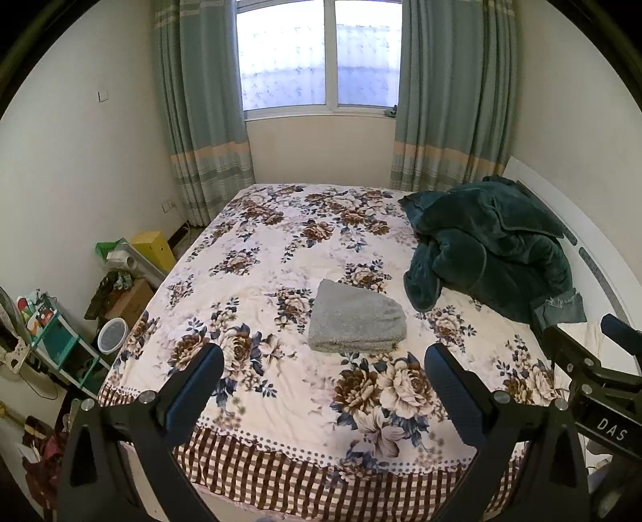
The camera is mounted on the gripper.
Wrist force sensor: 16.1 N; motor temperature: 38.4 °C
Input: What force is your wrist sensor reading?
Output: 16.1 N
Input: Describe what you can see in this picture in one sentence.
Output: A bedroom with a floral-patterned bed holding a folded grey cloth and a heap of dark green fabric, with a curtained window behind it, clutter along the left wall, and black robot grippers in the foreground.
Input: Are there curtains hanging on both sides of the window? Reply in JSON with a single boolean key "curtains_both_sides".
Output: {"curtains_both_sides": true}
Input: Measure the straight-line distance from the grey pants at 355,321 to the green blanket at 489,249. Report lengths in m.
Output: 0.626 m
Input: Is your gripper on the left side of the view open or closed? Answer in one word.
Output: Open
Input: Distance of the bed at 280,249 from camera < 1.9 m? Yes or no?
Output: Yes
